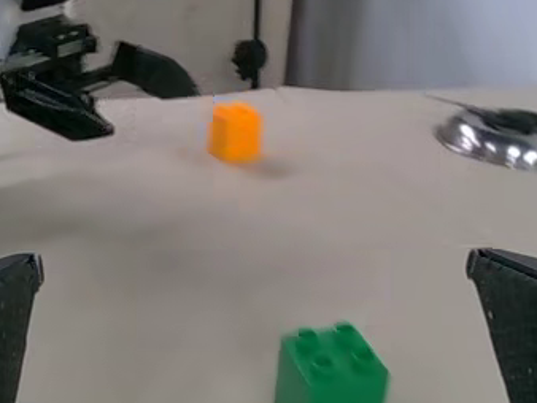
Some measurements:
In the camera image, which way does the gripper travel when it goes straight from the green cube @ <331, 378> over to the orange-yellow cube @ <235, 127>: left or right?
Answer: Left
If someone denied that the orange-yellow cube @ <235, 127> is farther from the camera than the green cube @ <331, 378>, would they be wrong or right?
Answer: Wrong
As the camera sees it, on which side, left or right, is the orange-yellow cube @ <235, 127> free to be touched without a sideways swipe also catching the green cube @ <331, 378>?
Answer: Left
